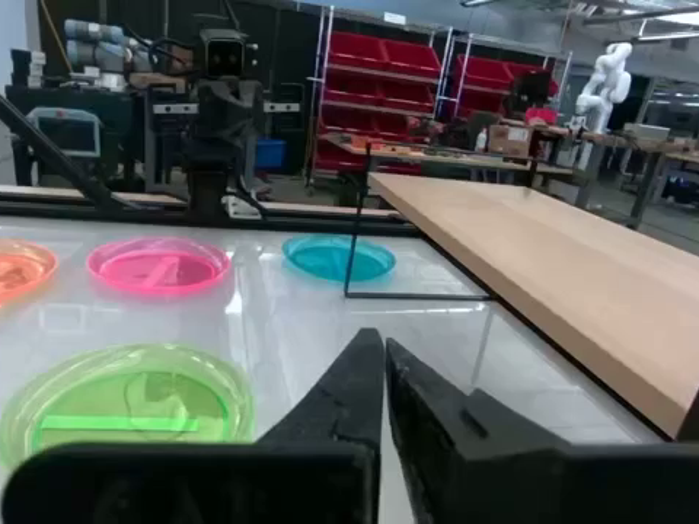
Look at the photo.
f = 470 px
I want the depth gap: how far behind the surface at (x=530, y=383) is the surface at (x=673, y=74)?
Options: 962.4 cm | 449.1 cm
449.1 cm
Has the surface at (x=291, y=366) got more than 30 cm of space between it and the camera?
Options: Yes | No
Yes
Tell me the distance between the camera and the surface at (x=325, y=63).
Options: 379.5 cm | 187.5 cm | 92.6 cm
379.5 cm
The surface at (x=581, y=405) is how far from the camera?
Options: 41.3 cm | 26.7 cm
41.3 cm
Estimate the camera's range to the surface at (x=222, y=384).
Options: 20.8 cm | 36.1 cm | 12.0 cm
36.1 cm
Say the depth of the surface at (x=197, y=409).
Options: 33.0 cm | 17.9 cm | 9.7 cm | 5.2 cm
33.0 cm
